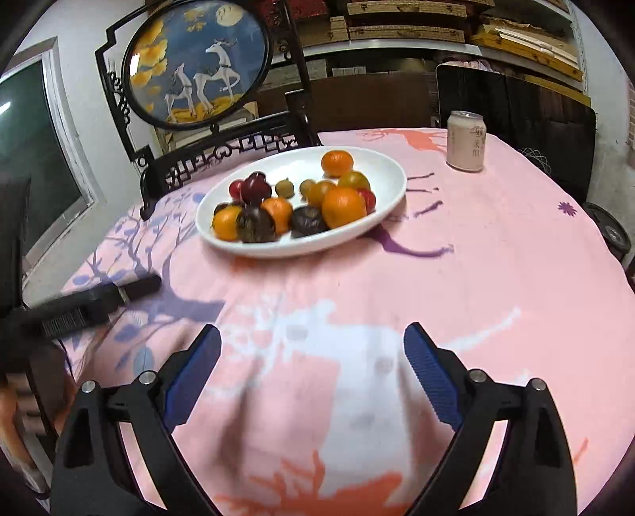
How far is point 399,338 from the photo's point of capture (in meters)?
0.150

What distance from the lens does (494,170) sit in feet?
0.974

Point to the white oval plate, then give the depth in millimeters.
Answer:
(381, 167), 298 millimeters

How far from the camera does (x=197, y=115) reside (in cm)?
37.5

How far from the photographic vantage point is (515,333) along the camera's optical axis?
0.407 feet

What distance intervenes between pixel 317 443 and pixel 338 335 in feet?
0.247

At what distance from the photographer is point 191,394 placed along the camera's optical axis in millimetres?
76

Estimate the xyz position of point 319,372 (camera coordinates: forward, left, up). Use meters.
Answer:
(0.144, -0.003, -0.072)

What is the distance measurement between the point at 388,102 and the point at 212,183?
2.900ft

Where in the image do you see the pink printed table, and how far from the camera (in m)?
(476, 278), 0.169 m

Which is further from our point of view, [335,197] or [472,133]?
[472,133]

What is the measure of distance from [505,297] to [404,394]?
112 millimetres

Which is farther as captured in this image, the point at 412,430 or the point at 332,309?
the point at 332,309

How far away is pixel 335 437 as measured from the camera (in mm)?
111

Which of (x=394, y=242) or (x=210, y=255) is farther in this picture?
(x=210, y=255)

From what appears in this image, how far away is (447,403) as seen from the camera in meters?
0.065

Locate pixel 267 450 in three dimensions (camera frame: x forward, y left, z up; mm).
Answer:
(109, 27, -112)

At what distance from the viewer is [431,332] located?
147mm

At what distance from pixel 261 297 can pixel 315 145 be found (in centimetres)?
34.1
